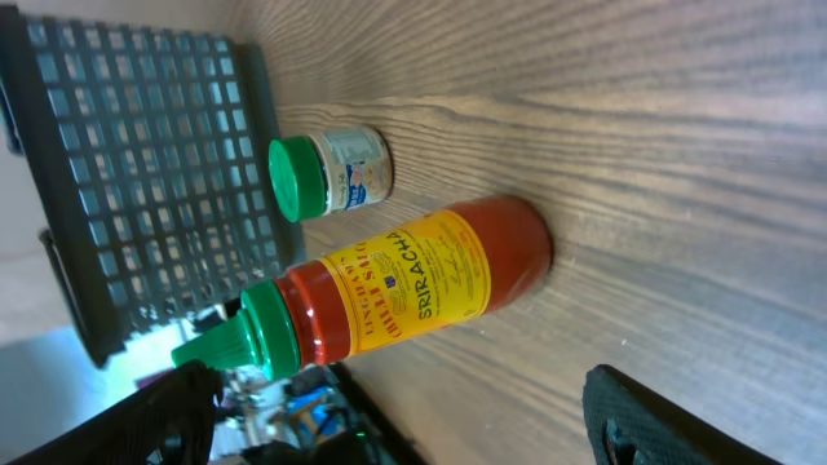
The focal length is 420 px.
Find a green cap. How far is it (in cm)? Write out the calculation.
Pixel: (297, 176)
Edge pixels: (288, 138), (306, 219)
Span in the image = √((306 − 288)² + (219 − 138)²) = 83 px
Physical span ≈ 6.2 cm
Depth = focal length × physical span ÷ span in the image = 420 × 6.2 ÷ 83 = 31.4 cm
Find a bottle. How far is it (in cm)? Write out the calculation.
Pixel: (434, 273)
Edge pixels: (345, 249), (378, 348)
Span in the image = √((378 − 345)² + (348 − 249)²) = 104 px
Physical span ≈ 4.7 cm
Depth = focal length × physical span ÷ span in the image = 420 × 4.7 ÷ 104 = 19.0 cm
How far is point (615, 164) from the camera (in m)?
0.18
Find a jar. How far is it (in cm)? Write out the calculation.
Pixel: (331, 169)
Edge pixels: (323, 132), (339, 210)
Span in the image = √((339 − 323)² + (210 − 132)²) = 80 px
Physical span ≈ 6.2 cm
Depth = focal length × physical span ÷ span in the image = 420 × 6.2 ÷ 80 = 32.5 cm
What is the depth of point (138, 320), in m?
0.50
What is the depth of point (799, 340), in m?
0.14
